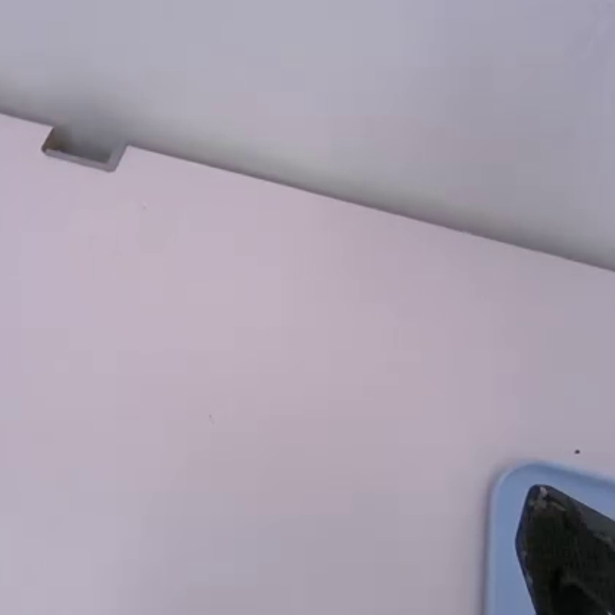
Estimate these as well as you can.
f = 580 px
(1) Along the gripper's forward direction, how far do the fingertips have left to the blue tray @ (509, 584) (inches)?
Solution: 6.6 inches
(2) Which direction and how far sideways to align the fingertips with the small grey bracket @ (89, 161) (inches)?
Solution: 4.8 inches left
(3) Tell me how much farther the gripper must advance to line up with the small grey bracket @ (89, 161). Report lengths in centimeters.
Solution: 40.6 centimeters
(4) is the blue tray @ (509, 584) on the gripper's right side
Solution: Yes
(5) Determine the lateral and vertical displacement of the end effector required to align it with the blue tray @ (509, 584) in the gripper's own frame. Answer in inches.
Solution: 6.4 inches right; 8.9 inches down
